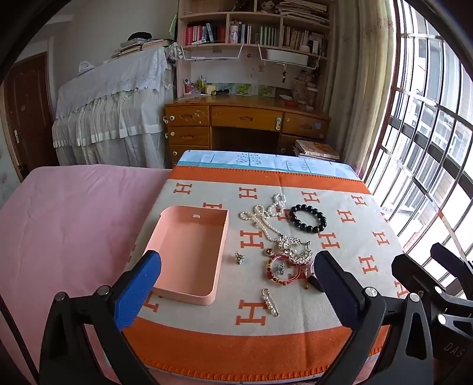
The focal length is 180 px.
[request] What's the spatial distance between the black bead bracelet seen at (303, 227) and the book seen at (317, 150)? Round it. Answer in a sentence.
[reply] It comes to 76 cm.
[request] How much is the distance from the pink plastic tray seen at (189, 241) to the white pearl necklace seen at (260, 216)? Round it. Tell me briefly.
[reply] Just about 17 cm.
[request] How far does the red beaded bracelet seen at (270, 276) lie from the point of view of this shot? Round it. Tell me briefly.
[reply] 29 cm.
